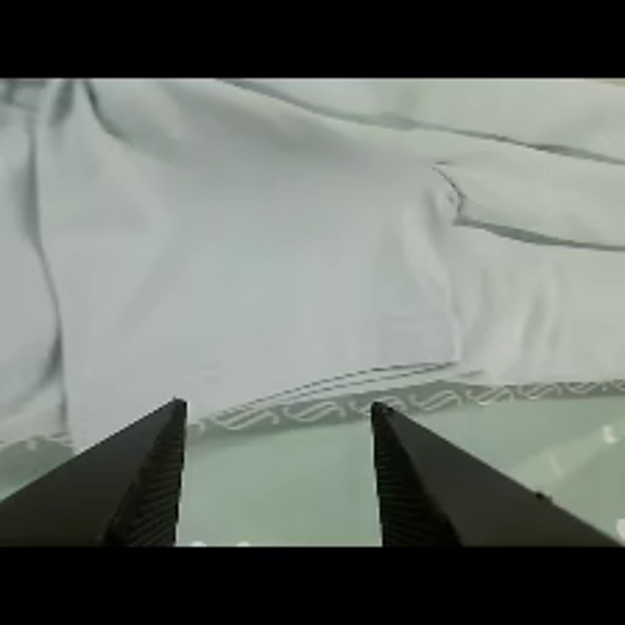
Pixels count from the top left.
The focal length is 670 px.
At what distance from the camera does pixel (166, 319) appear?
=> From where the picture was taken, pixel (166, 319) is about 28.3 cm away.
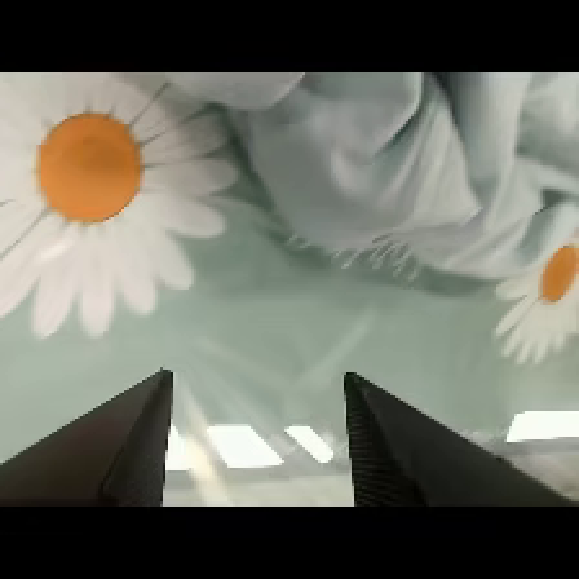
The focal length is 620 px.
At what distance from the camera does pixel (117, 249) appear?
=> From where the picture was taken, pixel (117, 249) is about 23.6 cm away.
